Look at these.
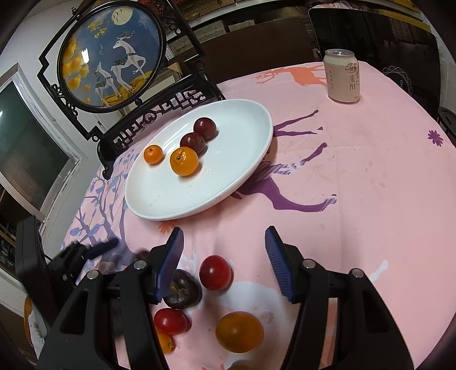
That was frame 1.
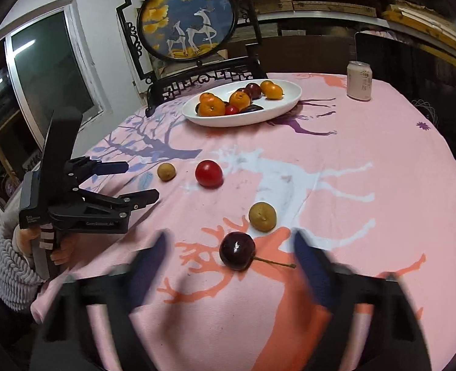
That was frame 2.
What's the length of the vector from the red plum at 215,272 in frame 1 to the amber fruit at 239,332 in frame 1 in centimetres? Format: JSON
{"value_cm": 6}

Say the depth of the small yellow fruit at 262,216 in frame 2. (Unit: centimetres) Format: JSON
{"value_cm": 16}

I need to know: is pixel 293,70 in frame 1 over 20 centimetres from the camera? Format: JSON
{"value": true}

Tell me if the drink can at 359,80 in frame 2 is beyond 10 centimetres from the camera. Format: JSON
{"value": true}

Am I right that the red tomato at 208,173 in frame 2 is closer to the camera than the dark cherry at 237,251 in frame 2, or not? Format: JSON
{"value": false}

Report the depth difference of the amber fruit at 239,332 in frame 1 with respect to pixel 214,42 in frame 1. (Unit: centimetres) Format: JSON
{"value_cm": -69}

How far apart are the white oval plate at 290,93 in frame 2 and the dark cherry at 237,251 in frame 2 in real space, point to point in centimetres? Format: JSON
{"value_cm": 36}

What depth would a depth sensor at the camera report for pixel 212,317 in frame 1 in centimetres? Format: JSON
{"value_cm": 13}

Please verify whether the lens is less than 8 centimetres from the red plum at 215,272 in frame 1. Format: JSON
{"value": false}

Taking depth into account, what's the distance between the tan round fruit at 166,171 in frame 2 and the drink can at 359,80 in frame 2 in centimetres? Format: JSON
{"value_cm": 44}

